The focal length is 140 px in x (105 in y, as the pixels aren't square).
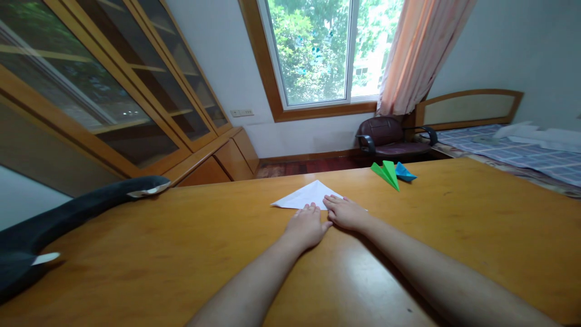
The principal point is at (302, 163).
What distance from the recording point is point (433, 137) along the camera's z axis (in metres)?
1.284

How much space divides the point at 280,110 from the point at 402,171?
4.695ft

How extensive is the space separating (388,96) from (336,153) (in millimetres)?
1012

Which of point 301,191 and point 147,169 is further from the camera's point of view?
point 147,169

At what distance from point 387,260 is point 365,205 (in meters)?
0.182

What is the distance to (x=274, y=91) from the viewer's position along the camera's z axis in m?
1.404

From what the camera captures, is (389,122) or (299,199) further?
(389,122)

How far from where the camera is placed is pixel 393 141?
166.7 centimetres

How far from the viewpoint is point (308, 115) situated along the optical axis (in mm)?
1588

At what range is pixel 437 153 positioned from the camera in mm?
1308

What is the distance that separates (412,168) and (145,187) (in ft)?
3.487

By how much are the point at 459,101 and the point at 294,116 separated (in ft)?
5.666

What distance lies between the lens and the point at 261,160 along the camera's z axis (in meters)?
2.034

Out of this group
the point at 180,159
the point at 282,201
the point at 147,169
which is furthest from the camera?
the point at 180,159

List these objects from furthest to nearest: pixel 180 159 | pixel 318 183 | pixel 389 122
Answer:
pixel 389 122 > pixel 180 159 > pixel 318 183

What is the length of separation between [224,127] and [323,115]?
1.084 metres

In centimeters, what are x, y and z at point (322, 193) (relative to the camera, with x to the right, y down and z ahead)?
(6.8, 13.7, 48.5)

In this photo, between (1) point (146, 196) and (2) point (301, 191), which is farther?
(1) point (146, 196)

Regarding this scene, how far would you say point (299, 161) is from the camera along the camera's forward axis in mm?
2008

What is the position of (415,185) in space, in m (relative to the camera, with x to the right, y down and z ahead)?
(0.389, 0.103, 0.487)

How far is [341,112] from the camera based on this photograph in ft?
5.270

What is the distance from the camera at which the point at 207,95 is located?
53.75 inches

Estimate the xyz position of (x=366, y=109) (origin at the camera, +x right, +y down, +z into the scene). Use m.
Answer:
(0.732, -0.810, 1.616)
